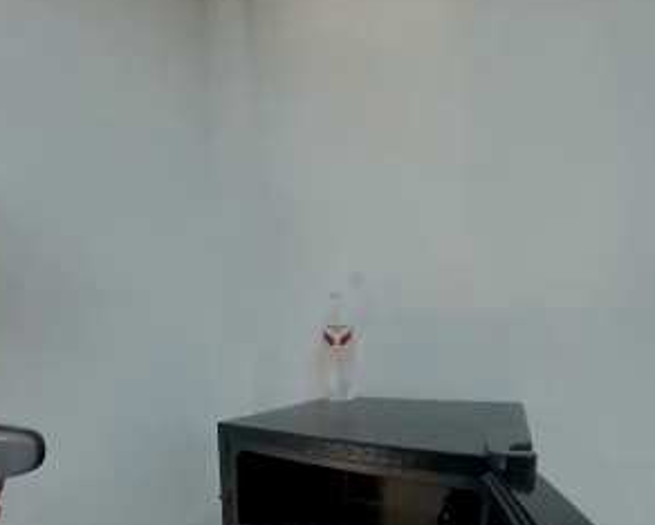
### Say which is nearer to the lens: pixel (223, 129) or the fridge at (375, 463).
The fridge at (375, 463).

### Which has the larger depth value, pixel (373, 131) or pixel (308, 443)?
Pixel (373, 131).

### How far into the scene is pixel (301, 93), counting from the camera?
Roughly 919 millimeters.

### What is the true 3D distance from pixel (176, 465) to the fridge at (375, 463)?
Roughly 602 millimeters.

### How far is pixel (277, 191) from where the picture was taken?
Roughly 898 millimeters.

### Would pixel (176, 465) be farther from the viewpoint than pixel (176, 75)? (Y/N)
N.

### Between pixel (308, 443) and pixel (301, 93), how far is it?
Roughly 872 millimeters.

